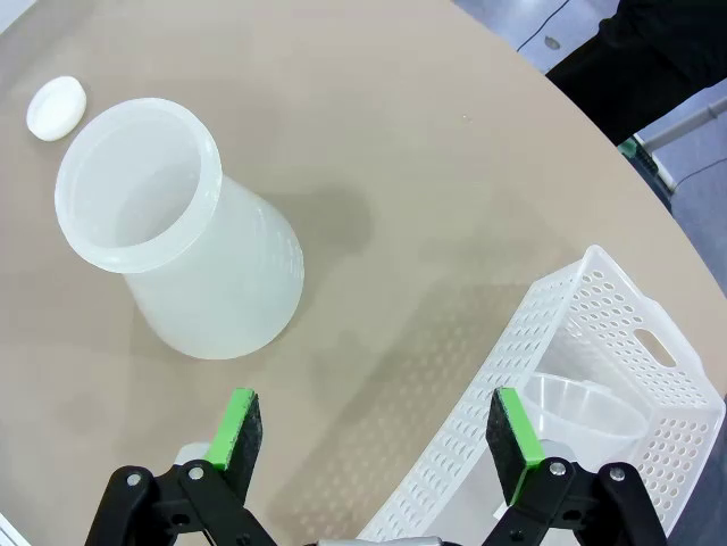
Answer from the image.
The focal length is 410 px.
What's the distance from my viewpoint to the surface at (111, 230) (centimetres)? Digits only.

9.5

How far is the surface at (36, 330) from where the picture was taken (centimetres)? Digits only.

22.3

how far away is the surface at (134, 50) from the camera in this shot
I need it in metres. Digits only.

0.259

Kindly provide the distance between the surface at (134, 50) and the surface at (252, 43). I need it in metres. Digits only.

0.101

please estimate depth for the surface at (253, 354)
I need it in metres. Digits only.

0.251

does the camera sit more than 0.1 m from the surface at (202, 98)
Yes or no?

Yes.

